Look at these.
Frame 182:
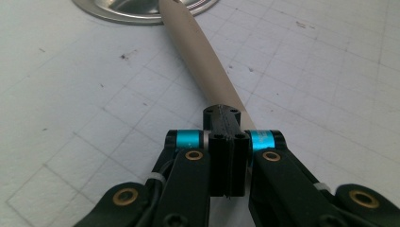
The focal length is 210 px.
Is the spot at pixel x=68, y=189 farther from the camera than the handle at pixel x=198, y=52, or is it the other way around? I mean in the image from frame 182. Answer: the handle at pixel x=198, y=52
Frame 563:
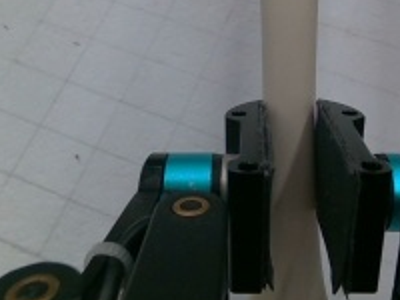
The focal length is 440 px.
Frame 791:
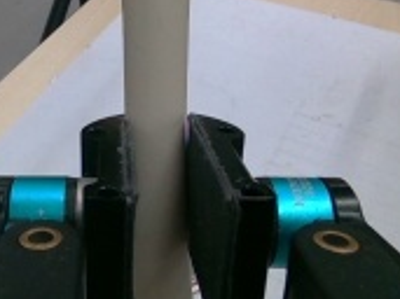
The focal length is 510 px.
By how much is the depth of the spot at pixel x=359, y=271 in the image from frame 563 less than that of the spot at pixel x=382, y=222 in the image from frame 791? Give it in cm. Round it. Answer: 40 centimetres
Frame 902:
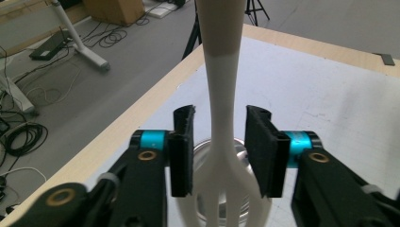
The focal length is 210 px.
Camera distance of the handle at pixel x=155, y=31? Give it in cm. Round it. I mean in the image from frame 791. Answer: 9 centimetres
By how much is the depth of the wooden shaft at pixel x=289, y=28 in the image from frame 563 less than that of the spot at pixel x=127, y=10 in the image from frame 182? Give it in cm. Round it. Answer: 7 centimetres
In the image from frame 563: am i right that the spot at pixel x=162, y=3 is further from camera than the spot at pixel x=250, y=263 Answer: yes
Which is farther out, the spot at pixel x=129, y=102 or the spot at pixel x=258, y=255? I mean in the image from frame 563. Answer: the spot at pixel x=129, y=102
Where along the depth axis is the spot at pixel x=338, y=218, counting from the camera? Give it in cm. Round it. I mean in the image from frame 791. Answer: 8 centimetres
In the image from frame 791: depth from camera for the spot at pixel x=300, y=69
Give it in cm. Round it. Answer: 62 centimetres
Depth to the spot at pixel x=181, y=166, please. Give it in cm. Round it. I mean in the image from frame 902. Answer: 8 centimetres
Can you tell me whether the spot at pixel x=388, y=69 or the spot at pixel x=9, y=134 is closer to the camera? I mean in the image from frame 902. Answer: the spot at pixel x=388, y=69
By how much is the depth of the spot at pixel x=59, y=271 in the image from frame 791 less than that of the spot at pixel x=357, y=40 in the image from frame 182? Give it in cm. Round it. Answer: 11 centimetres
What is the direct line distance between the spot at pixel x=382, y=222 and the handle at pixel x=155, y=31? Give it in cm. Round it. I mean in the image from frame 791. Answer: 43 centimetres
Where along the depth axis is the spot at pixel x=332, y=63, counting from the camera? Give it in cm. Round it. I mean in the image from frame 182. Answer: 15 centimetres
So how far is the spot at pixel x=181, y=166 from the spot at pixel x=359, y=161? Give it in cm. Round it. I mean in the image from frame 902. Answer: 37 centimetres
